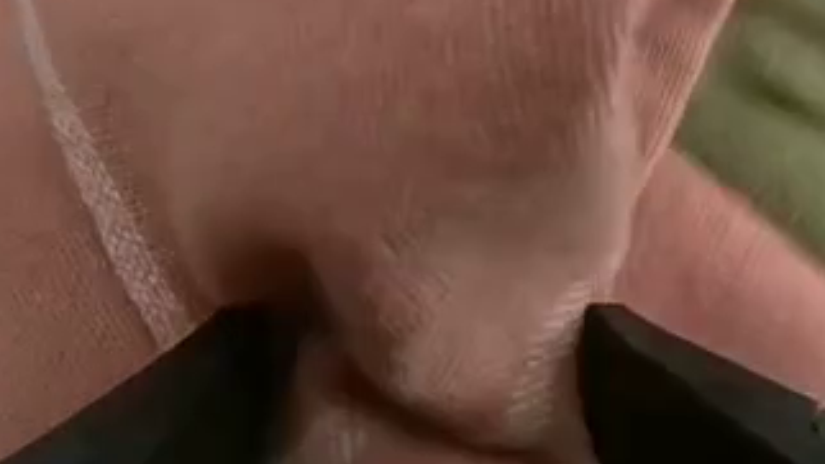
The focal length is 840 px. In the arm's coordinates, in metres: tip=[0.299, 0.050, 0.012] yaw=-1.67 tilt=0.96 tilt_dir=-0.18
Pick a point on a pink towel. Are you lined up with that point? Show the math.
Pink towel: pixel (403, 352)
Going straight down, the gripper lands at: (430, 345)
Error right in the image ≈ -0.005 m
Error up in the image ≈ -0.006 m
Image right, in the arm's axes = (cos(yaw), sin(yaw)) = (cos(-1.67), sin(-1.67)) = (-0.099, -0.995)
Image up, in the arm's axes = (-sin(yaw), cos(yaw)) = (0.995, -0.099)
Move = error right * image right + error up * image up = -0.005 * (-0.099, -0.995) + (-0.006) * (0.995, -0.099) = (-0.005, 0.006) m
Target = tip + move = (0.299, 0.050) + (-0.005, 0.006) = (0.294, 0.056) m
Length of the move = sqrt((-0.005)^2 + 0.006^2) = 0.008 m
Lined up (within 0.02 m)? 0.008 < 0.02, so yes
